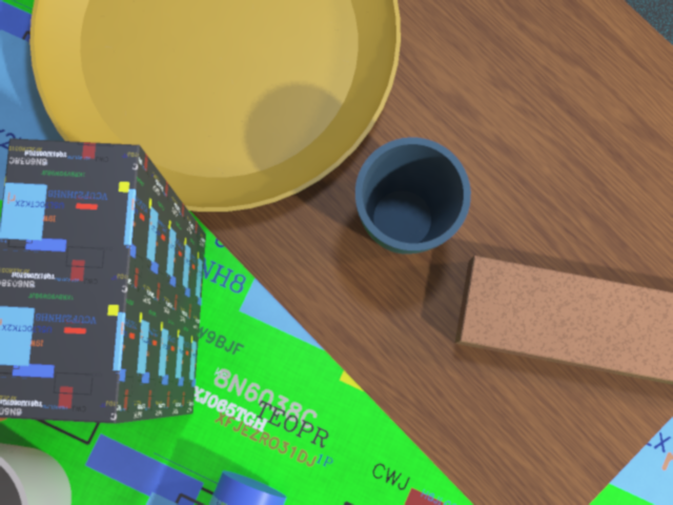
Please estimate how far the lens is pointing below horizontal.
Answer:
81 degrees.
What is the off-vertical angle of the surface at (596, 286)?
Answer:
90 degrees.
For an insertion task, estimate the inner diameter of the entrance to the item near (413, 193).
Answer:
2.4 in.
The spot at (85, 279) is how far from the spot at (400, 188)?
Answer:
11.1 in.
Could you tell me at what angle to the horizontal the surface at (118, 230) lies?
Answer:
0 degrees.
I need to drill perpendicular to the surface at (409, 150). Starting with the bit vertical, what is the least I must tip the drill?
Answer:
85 degrees.
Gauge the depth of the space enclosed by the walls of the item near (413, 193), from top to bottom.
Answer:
3.1 in.
